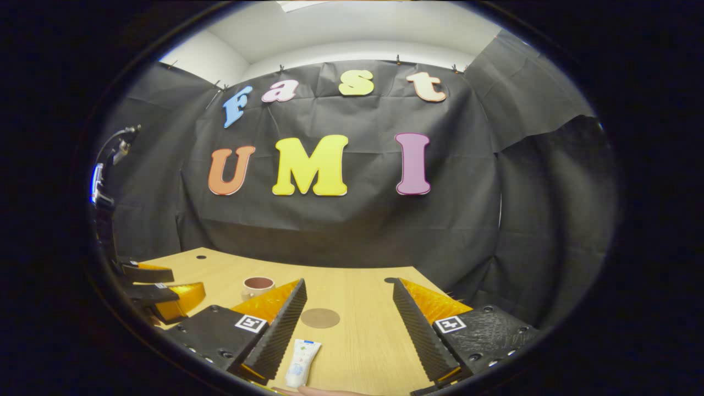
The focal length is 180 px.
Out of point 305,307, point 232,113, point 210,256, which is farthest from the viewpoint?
point 232,113

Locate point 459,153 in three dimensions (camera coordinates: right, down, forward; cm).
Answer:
(47.0, -25.2, 65.0)

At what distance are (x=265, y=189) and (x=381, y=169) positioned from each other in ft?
1.726

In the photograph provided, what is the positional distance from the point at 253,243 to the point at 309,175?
441 mm

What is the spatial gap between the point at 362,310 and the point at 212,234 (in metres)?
0.870

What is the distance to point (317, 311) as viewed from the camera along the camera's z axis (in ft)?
1.162

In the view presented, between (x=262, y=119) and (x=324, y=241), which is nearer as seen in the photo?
(x=324, y=241)

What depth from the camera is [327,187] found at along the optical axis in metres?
0.724

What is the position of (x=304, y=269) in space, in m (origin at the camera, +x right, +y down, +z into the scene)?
(-0.190, 0.293, 0.629)

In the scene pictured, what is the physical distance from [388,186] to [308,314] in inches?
22.55

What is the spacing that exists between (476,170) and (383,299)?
2.264 ft

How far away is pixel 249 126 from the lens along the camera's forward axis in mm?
808

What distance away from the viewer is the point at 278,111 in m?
0.792

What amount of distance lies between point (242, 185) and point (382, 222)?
69.9 centimetres

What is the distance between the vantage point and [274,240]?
704 millimetres

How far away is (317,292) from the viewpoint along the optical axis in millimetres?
455

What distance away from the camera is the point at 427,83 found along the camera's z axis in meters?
0.700

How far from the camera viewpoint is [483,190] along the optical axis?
24.14 inches

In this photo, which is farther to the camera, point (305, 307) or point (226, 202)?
point (226, 202)

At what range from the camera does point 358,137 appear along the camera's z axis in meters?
0.749

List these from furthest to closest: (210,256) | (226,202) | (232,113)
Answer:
(232,113) > (226,202) > (210,256)

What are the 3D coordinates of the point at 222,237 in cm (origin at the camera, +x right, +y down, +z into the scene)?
(-67.3, 19.8, 70.6)

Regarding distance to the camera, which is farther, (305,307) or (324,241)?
(324,241)
